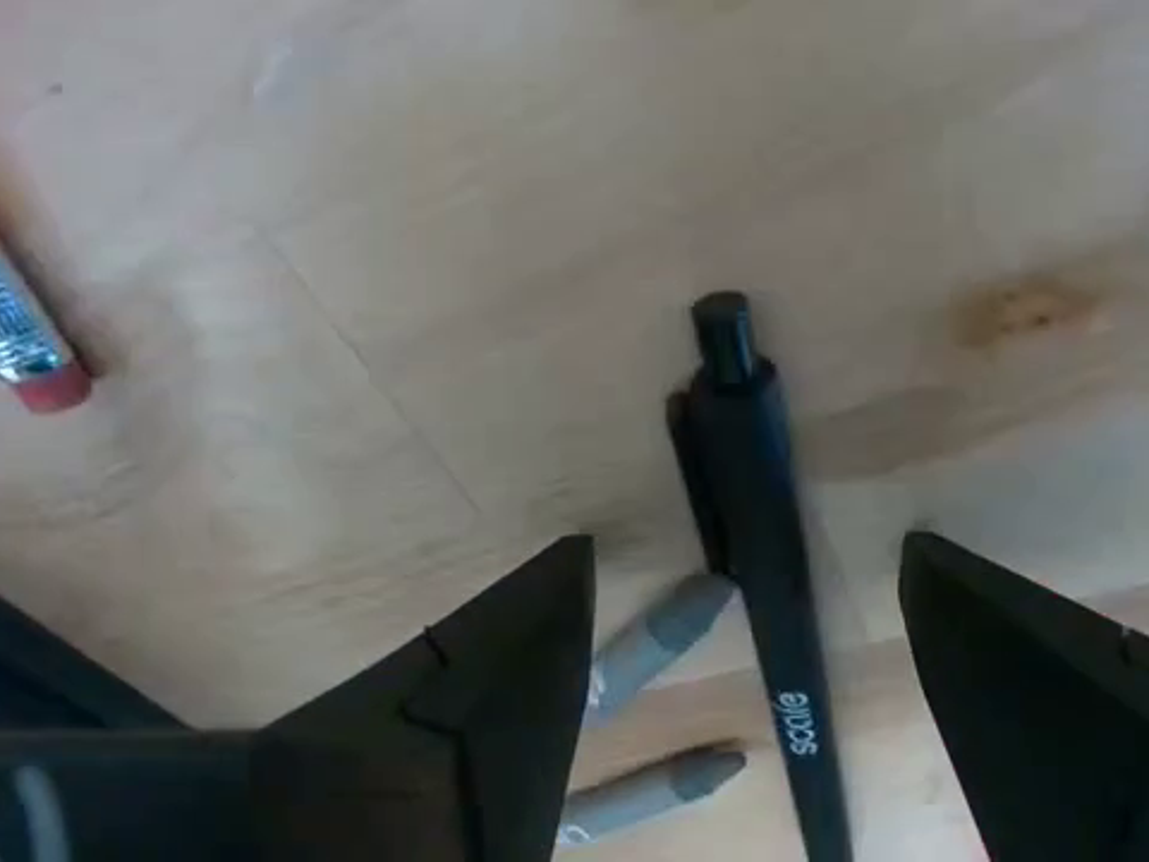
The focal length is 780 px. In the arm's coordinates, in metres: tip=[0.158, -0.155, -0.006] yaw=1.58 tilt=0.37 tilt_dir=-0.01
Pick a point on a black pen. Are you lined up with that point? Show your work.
Black pen: pixel (764, 575)
Going straight down, the gripper lands at: (752, 573)
Gap right in the picture ~ 0.001 m
Gap up in the picture ~ 0.002 m
Picture right, in the arm's axes = (cos(yaw), sin(yaw)) = (cos(1.58), sin(1.58)) = (-0.009, 1.000)
Picture up, in the arm's axes = (-sin(yaw), cos(yaw)) = (-1.000, -0.009)
Move = gap right * picture right + gap up * picture up = 0.001 * (-0.009, 1.000) + 0.002 * (-1.000, -0.009) = (-0.002, 0.001) m
New position = tip + move = (0.158, -0.155) + (-0.002, 0.001) = (0.156, -0.154) m
Length of the move = sqrt((-0.002)**2 + 0.001**2) = 0.002 m
Lined up (within 0.02 m)? 0.002 < 0.02, so yes
